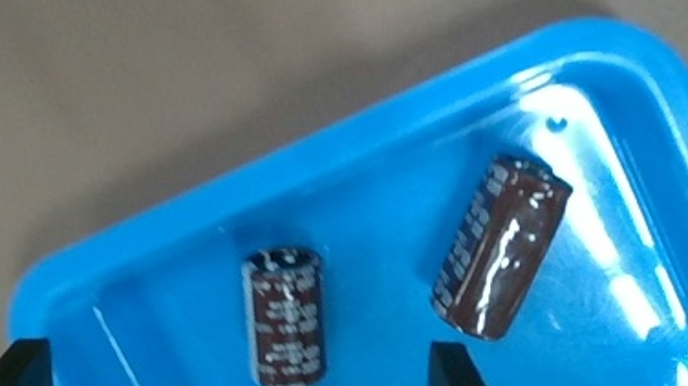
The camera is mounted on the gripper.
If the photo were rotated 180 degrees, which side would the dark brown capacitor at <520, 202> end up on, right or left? left
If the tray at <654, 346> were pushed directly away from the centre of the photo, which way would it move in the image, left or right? right
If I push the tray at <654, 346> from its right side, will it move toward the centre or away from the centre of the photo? toward the centre
